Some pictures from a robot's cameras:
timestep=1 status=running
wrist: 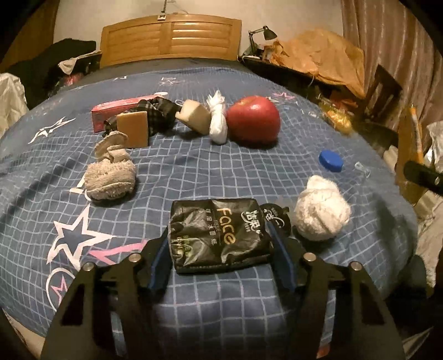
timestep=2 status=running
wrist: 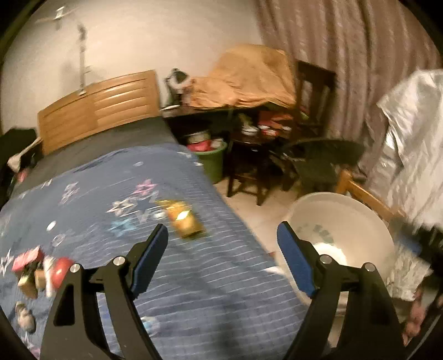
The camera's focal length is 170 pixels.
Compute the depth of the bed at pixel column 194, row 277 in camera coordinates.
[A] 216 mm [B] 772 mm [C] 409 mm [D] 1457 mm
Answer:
[A]
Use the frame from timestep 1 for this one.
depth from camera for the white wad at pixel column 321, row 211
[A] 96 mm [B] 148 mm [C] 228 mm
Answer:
[A]
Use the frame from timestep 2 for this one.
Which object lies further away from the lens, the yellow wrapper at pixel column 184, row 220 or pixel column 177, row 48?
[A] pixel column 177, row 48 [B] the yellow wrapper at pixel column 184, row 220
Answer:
[A]
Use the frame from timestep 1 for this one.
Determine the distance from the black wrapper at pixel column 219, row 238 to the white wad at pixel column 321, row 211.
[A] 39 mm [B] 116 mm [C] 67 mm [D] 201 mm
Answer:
[C]
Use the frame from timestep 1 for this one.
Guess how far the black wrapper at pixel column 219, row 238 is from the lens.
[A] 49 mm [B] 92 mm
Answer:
[B]
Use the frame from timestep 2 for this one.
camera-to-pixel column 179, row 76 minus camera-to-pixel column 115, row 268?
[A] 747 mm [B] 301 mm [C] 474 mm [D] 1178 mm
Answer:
[D]
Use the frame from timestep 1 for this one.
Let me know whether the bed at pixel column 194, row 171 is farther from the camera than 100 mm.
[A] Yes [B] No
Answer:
[A]
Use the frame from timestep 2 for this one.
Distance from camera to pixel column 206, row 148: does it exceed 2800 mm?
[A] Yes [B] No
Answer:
[B]
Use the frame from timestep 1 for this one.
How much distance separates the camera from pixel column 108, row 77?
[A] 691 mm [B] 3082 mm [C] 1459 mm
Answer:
[A]
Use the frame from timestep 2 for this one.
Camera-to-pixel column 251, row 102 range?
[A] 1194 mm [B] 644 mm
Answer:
[A]
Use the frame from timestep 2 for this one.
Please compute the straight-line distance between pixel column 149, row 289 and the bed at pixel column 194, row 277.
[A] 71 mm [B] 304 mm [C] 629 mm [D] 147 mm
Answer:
[A]
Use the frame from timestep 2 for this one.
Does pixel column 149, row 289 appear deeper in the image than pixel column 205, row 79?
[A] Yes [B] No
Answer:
[B]
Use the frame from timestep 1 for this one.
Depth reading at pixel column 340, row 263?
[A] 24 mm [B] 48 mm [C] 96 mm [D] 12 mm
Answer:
[C]
